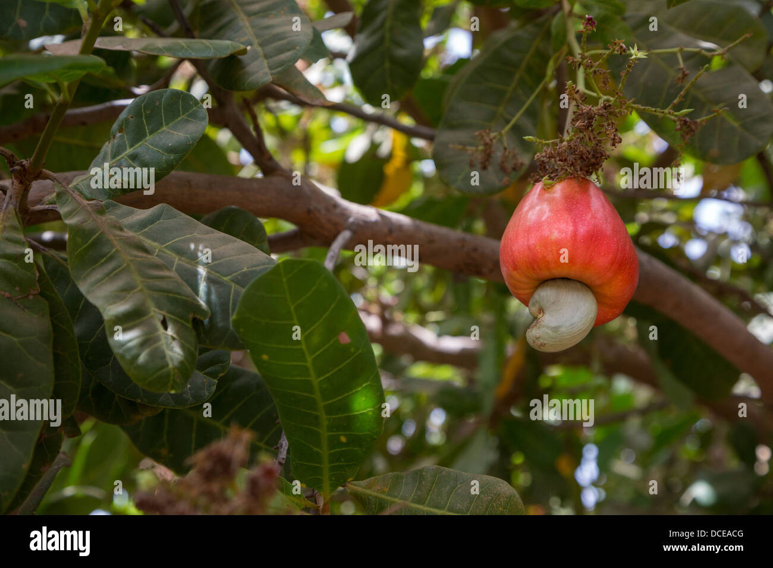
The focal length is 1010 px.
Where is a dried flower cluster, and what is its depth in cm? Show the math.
Location: (217, 482)
Edge pixels: (137, 504), (277, 467)
Span in pixels = √((277 - 137)² + (504 - 467)²) = 145 px
Physical span ≈ 5.4 cm
Distance from the camera = focal length × physical span / span in pixels = 1010 × 5.4 / 145 = 37.6 cm
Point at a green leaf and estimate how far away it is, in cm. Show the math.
Location: (314, 368)
Edge pixels: (282, 261), (347, 479)
Span in pixels = √((347 - 282)² + (479 - 261)²) = 227 px
Physical span ≈ 10.5 cm
Distance from the camera = focal length × physical span / span in pixels = 1010 × 10.5 / 227 = 46.7 cm
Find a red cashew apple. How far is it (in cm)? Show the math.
Location: (567, 261)
Edge pixels: (566, 179), (571, 346)
Span in pixels = √((571 - 566)² + (346 - 179)²) = 167 px
Physical span ≈ 8.1 cm
Distance from the camera = focal length × physical span / span in pixels = 1010 × 8.1 / 167 = 49.0 cm
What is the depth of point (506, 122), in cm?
66.5
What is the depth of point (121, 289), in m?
0.45
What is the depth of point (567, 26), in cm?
59.6
